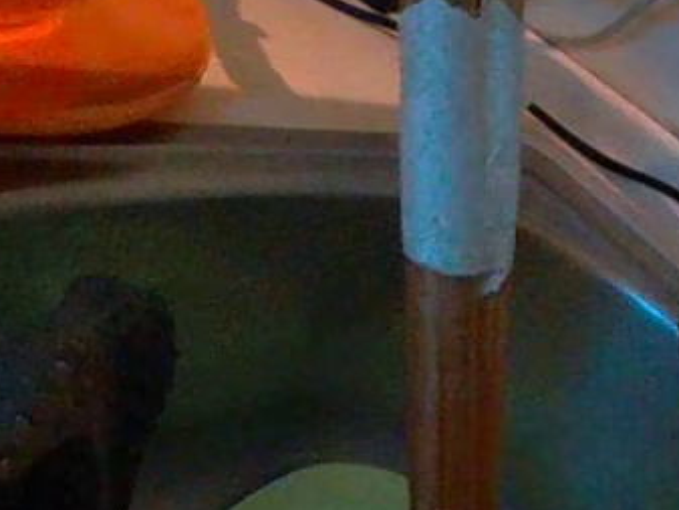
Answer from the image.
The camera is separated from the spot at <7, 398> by 7 cm.
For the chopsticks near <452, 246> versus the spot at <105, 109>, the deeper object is the spot at <105, 109>.
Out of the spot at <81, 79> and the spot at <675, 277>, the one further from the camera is the spot at <675, 277>.
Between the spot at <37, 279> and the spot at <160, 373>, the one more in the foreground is the spot at <160, 373>.
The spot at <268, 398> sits 35 cm from the camera.
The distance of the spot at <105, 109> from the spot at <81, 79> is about 4 cm.
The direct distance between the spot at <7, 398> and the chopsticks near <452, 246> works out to 4 cm.
